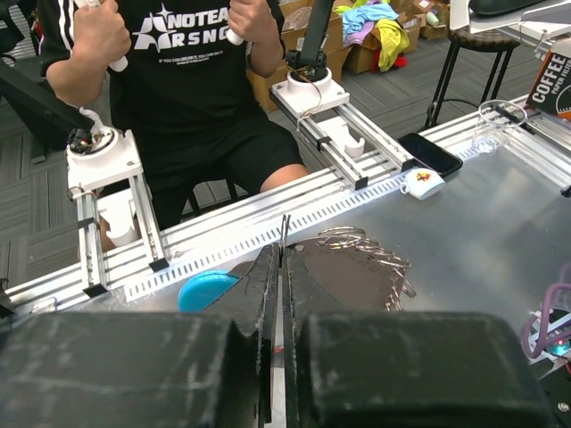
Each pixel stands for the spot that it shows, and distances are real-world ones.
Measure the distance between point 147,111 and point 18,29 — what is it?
223.2 cm

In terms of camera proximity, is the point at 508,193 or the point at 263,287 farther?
the point at 508,193

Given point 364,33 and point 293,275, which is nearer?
point 293,275

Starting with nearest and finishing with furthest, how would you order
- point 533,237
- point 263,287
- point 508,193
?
point 263,287
point 533,237
point 508,193

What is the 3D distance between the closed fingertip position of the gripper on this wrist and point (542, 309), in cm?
51.3

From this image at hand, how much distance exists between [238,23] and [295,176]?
335 mm

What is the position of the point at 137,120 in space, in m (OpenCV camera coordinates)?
(-0.365, -0.227, 0.850)

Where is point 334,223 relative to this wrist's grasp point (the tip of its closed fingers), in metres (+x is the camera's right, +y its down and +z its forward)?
(0.093, 0.001, 0.517)

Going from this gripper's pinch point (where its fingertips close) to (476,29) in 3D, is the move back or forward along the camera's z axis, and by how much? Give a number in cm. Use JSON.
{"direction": "forward", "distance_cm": 26.5}

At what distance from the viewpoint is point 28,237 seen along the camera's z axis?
5.649ft

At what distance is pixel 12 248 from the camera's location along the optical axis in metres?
1.688

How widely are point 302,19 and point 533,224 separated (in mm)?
1870

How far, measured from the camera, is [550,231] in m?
0.621

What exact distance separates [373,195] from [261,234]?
0.780 feet

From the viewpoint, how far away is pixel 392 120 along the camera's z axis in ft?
7.038

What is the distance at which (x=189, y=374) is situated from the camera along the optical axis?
0.037 m

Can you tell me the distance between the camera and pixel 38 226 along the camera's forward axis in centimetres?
176.1

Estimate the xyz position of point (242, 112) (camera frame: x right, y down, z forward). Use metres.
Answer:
(-0.116, -0.263, 0.911)

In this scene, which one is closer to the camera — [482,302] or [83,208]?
[482,302]

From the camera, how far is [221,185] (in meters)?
1.803

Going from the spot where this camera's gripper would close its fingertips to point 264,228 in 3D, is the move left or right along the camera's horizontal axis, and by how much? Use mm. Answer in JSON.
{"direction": "left", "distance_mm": 40}

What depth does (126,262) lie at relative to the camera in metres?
0.643

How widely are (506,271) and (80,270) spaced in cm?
74.6

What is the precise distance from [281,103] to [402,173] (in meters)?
0.359

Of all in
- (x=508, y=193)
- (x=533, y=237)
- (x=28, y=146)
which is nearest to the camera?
(x=533, y=237)

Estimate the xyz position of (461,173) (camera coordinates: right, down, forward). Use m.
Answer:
(0.367, -0.084, 0.730)

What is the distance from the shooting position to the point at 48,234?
172.6 centimetres
